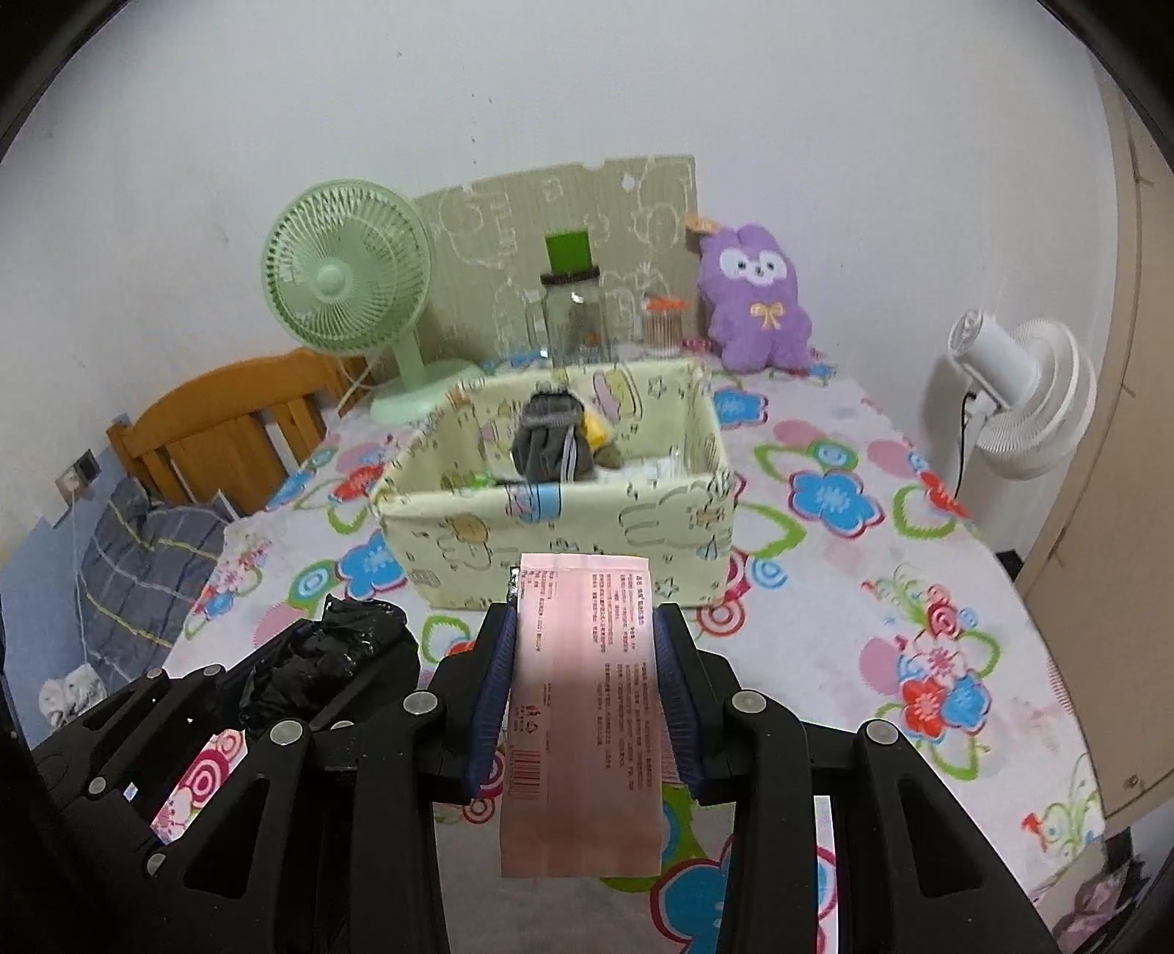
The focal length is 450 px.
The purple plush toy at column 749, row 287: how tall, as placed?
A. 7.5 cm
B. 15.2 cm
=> B.
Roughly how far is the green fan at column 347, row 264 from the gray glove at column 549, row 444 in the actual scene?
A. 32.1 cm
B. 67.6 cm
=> A.
